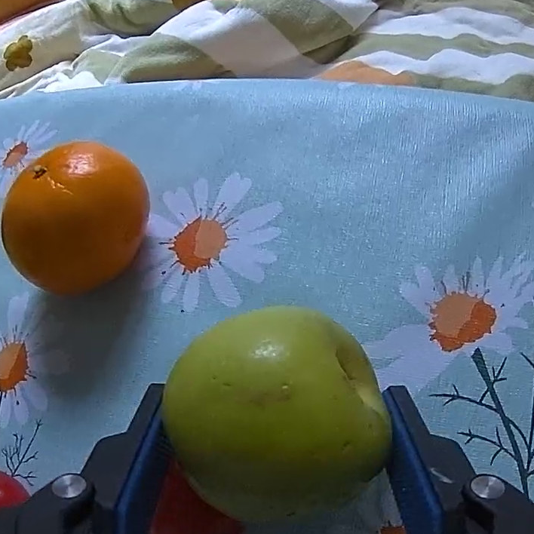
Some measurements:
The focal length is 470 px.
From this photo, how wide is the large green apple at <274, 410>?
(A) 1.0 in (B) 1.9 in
(B)
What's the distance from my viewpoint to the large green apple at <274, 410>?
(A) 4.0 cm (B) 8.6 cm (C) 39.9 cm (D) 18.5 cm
(B)
